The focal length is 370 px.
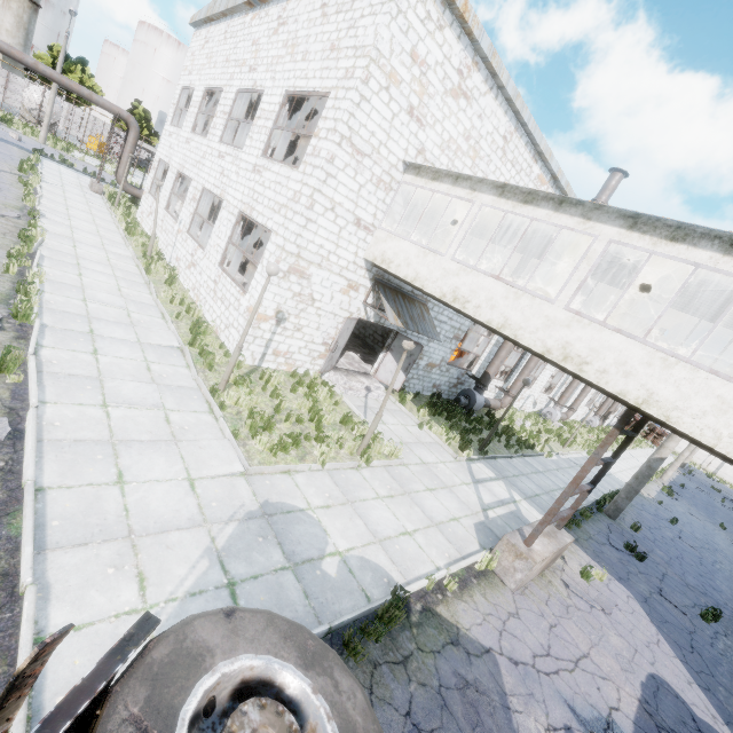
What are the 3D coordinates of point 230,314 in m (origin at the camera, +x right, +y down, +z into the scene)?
(-4.42, -1.70, 11.94)

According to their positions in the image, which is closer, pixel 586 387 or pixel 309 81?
pixel 309 81

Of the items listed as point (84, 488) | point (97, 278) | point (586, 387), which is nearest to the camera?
point (84, 488)

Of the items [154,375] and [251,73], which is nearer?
[154,375]

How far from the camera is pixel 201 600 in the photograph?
454cm

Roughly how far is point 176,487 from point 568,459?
21.2m

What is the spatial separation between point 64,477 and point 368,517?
5.15m

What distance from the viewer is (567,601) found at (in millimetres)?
8312

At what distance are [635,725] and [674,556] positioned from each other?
11918mm

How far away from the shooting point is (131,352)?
882 cm

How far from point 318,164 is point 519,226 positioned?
261 inches

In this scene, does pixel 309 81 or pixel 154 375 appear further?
pixel 309 81

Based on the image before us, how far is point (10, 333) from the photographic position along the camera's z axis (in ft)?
23.9

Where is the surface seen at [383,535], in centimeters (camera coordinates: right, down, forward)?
(33, 336, 729)

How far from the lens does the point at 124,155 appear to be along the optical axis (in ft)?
77.6

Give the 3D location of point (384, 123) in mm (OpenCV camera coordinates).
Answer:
(485, -6651, 10016)

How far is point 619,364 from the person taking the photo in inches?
263

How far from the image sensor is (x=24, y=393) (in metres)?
6.11

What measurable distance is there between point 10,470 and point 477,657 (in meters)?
7.25

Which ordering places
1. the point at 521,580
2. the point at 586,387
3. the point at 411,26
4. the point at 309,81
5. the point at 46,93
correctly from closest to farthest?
the point at 521,580
the point at 411,26
the point at 309,81
the point at 586,387
the point at 46,93

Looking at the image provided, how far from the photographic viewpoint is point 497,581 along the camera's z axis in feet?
25.4

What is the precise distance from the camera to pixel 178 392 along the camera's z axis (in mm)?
8273

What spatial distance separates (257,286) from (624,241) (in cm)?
913
